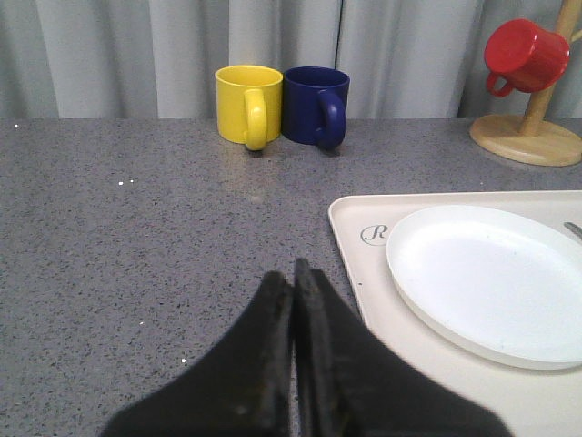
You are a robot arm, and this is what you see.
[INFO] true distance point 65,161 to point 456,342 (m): 0.46
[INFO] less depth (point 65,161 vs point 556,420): point 556,420
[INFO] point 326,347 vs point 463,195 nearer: point 326,347
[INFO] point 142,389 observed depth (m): 0.29
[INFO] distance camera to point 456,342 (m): 0.32
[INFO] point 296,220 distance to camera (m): 0.45
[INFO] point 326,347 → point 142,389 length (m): 0.25
